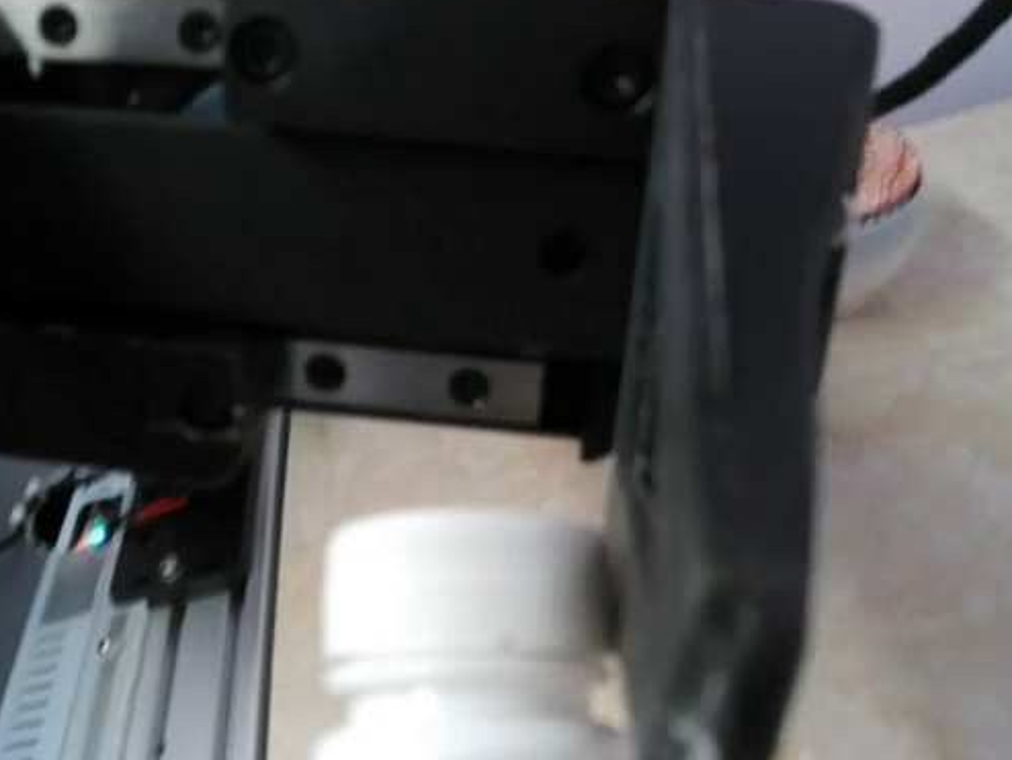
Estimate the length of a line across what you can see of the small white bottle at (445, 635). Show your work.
Physical size ~ 2.3 cm
Opposite edges: (324, 635), (609, 635)
Size in pixels = 609 - 324 = 285 px
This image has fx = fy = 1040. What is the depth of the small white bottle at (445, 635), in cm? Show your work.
Distance = focal length * physical size / size in pixels = 1040 * 2.3 / 285 = 8.4 cm
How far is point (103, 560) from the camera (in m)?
0.513
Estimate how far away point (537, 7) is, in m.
0.111
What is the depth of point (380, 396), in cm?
14.3
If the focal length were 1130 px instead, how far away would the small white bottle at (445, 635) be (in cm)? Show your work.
Distance = focal length * physical size / size in pixels = 1130 * 2.3 / 285 = 9.1 cm
